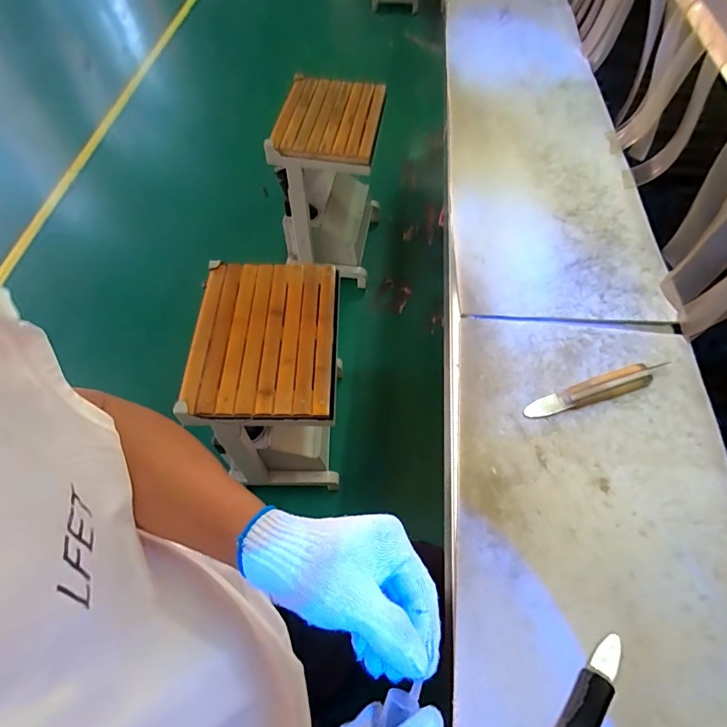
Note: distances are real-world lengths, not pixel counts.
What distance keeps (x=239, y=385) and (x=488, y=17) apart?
3.559ft

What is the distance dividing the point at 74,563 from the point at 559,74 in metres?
1.169

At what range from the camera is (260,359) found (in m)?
0.871

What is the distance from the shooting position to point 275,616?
0.486m

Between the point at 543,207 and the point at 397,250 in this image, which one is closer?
the point at 543,207

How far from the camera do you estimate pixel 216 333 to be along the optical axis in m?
0.915

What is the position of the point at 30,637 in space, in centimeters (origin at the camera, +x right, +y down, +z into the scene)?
(-15.8, 13.0, 20.9)

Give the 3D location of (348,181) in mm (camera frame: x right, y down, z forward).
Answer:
(-53, -643, 1559)

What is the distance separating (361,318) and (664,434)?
1136 mm

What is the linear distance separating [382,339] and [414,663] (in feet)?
4.106

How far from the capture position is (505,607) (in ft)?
1.362

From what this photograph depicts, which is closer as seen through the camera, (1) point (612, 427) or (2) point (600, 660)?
(2) point (600, 660)

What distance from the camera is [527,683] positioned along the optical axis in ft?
1.258

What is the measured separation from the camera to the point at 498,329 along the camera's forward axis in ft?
1.932

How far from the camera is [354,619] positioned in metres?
0.281

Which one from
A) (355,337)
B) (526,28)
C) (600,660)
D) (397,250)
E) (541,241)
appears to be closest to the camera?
(600,660)

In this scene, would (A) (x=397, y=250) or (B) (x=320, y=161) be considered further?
(A) (x=397, y=250)

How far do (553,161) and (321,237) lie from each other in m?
0.837

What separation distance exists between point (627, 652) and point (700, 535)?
0.468ft

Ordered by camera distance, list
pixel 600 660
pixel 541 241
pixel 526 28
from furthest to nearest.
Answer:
pixel 526 28
pixel 541 241
pixel 600 660

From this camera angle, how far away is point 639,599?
0.418 m

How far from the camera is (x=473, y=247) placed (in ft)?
2.196

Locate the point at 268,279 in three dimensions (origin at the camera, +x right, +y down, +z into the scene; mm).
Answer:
(-211, -187, 976)
